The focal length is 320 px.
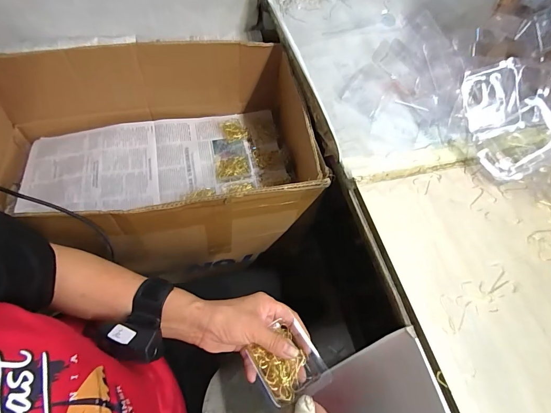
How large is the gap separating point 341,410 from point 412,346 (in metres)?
0.12

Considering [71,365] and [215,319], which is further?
[215,319]

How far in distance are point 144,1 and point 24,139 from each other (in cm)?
40.6

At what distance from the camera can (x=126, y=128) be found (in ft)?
2.36

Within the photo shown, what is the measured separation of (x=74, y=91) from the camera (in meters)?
0.65

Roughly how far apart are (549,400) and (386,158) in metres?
0.32

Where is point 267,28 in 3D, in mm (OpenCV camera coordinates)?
(-21, -421, 762)

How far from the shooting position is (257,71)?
68.4cm

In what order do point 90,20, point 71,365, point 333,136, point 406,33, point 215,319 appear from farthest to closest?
point 90,20 → point 406,33 → point 333,136 → point 215,319 → point 71,365

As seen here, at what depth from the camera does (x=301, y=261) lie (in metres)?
1.12

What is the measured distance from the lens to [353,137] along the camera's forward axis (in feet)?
1.61

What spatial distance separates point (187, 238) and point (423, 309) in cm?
35.6

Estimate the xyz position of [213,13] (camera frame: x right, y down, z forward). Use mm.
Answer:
(-136, -419, 695)

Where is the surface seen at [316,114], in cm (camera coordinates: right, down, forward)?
(6.5, -15.0, 53.4)

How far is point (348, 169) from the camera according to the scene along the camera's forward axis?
0.47m

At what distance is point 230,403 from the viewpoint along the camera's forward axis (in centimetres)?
97.2

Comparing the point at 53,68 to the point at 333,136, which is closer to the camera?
the point at 333,136

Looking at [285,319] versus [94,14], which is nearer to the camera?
[285,319]

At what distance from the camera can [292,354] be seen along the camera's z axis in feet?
1.18

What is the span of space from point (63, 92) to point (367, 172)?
0.63m

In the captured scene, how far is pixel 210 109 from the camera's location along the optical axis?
29.84 inches

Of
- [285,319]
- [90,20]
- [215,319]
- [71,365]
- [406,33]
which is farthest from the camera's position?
[90,20]

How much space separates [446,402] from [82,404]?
0.34 m
